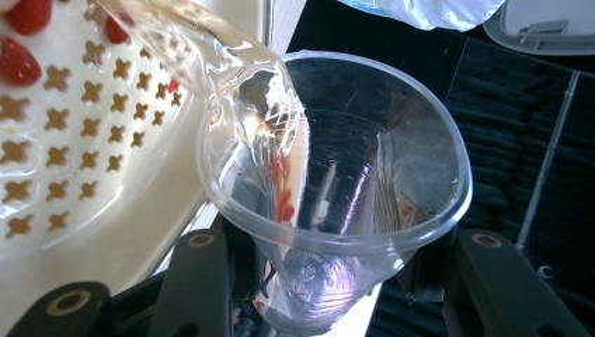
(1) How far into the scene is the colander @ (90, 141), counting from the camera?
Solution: 95 millimeters.
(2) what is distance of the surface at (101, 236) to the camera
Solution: 108 millimeters.
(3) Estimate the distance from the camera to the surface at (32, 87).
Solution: 74 millimeters.
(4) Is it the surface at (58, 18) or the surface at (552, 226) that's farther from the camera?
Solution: The surface at (552, 226).
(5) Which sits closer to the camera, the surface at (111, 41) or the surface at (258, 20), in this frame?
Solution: The surface at (111, 41).
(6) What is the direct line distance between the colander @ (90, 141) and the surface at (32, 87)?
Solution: 24 millimeters.
